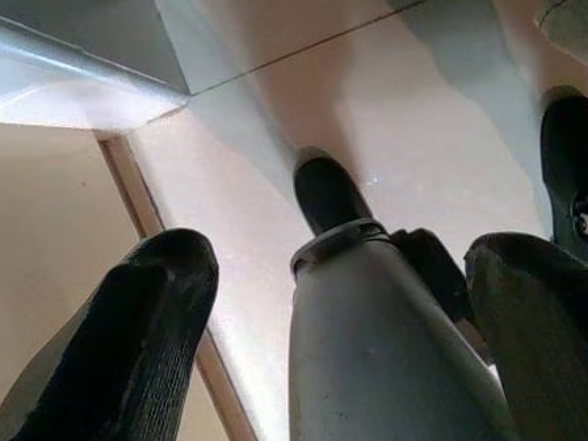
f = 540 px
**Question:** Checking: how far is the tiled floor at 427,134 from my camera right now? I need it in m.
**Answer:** 0.610 m

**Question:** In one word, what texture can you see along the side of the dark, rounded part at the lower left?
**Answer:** Ridged

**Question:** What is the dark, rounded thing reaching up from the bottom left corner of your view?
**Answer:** One of your gripper's fingers

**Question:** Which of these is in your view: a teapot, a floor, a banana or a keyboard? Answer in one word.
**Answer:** Floor

